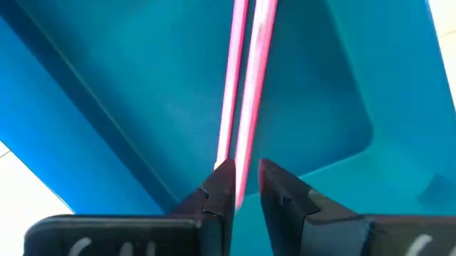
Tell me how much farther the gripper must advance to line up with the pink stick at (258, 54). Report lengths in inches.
2.2
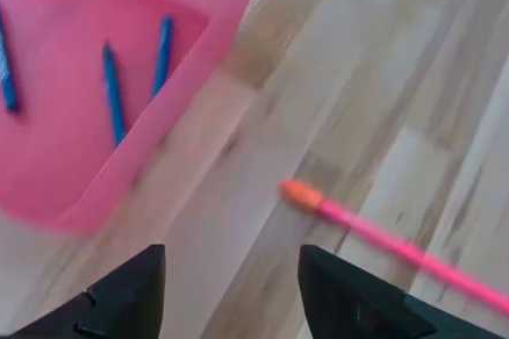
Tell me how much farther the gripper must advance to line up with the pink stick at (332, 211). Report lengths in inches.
4.1
